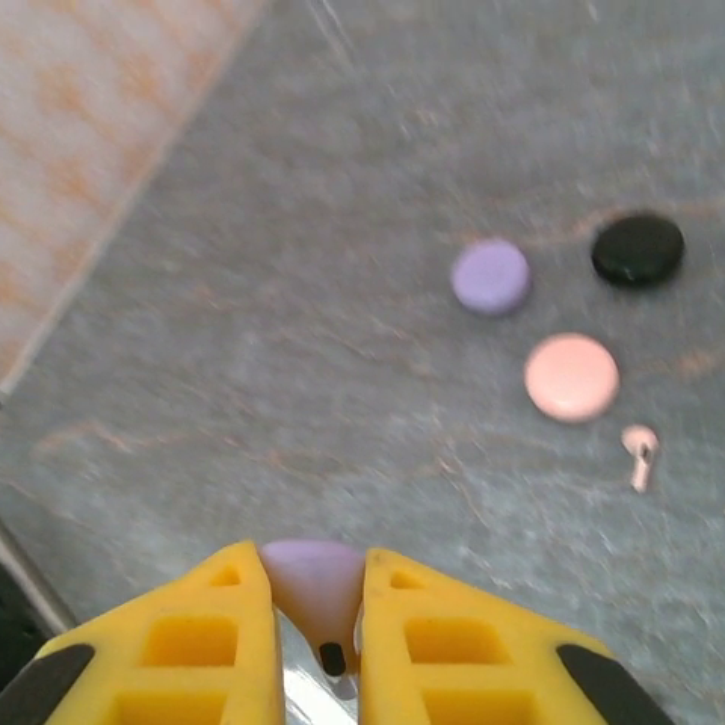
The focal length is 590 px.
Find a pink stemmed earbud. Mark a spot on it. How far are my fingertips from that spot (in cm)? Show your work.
Where the fingertips would meet: pixel (325, 579), depth ≈ 9.3 cm
Pink stemmed earbud: pixel (639, 453), depth ≈ 31.0 cm
Ahead = object depth - fingertip depth = 31.0 - 9.3 = 21.7 cm
Right of the fingertips ≈ 16.7 cm
Down from the fingertips ≈ 1.6 cm
Distance = sqrt(ahead^2 + right^2 + down^2) = sqrt(21.7^2 + 16.7^2 + 1.6^2) = 27.4 cm
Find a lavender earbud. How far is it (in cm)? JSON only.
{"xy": [311, 579], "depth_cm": 8.3}
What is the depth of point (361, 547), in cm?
37.0
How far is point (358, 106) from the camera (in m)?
0.527
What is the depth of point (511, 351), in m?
0.374
